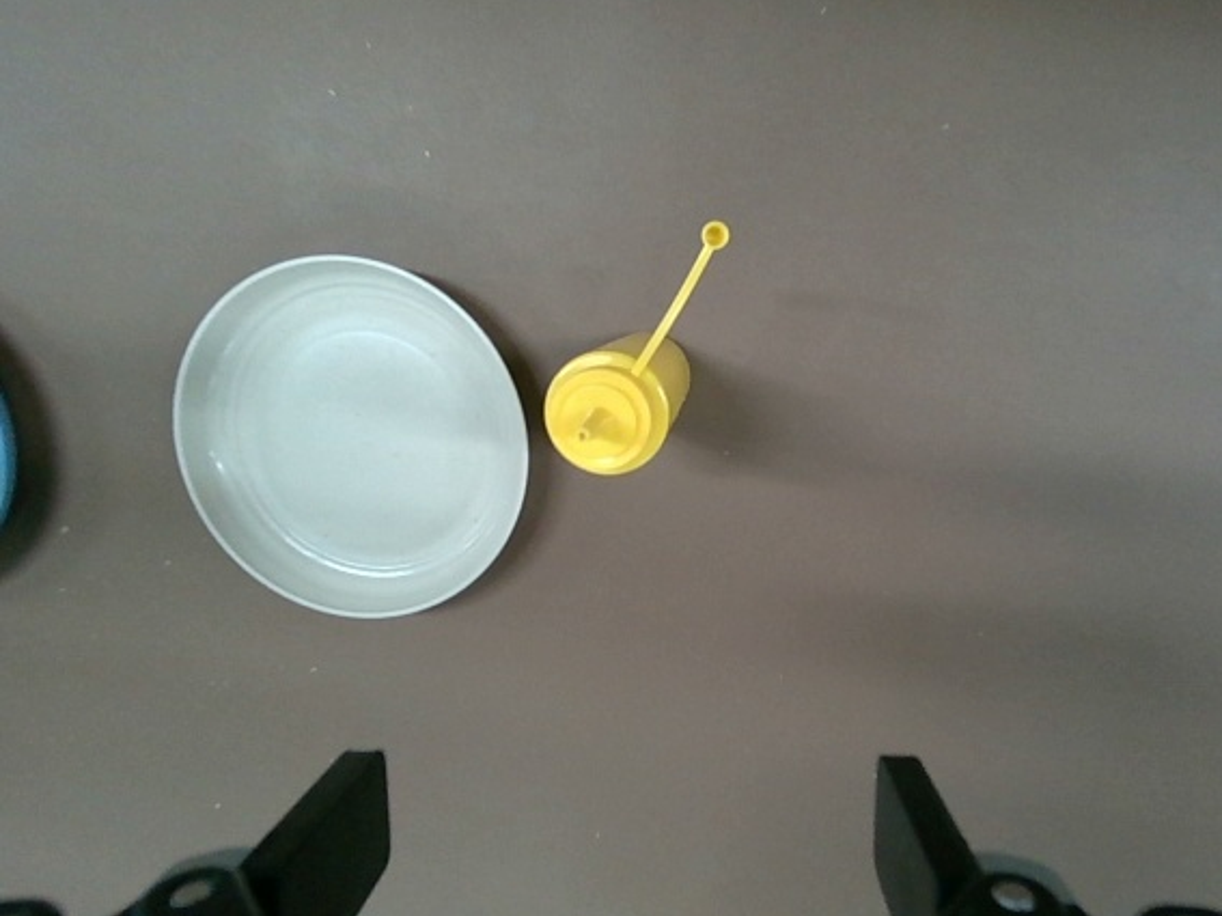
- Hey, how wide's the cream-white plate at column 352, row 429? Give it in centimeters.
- About 19.7 centimeters
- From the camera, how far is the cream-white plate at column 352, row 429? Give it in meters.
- About 0.465 meters
